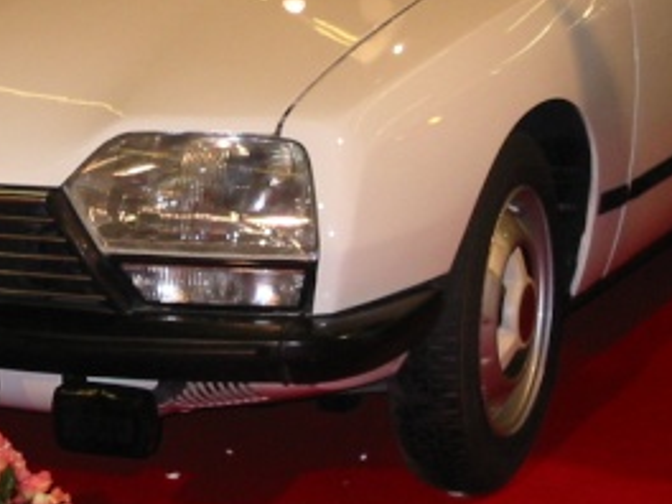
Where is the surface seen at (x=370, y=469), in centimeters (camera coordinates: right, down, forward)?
(6, 42, 481)

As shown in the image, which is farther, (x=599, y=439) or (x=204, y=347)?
(x=599, y=439)

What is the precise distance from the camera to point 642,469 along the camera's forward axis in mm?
4845

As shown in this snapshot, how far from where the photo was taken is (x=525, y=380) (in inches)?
188

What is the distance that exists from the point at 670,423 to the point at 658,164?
1.77ft

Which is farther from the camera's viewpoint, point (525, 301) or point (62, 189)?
point (525, 301)

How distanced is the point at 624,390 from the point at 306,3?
4.31ft

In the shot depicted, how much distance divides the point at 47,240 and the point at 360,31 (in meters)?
0.71

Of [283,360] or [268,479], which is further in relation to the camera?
[268,479]

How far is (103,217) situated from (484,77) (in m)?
0.78

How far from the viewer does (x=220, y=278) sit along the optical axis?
4.04 m

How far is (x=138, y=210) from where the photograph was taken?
403cm

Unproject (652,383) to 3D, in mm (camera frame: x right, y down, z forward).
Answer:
(678, 280, 5414)

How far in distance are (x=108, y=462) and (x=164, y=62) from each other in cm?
89

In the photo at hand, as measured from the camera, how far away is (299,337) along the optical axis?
13.2 feet

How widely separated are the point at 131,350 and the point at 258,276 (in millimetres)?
237

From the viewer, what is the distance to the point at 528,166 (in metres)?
4.61

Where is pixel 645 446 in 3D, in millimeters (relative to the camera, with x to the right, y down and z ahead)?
(608, 382, 4981)

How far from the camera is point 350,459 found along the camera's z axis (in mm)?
4873

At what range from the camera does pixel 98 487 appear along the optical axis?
15.4 feet

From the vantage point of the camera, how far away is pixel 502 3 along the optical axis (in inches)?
182
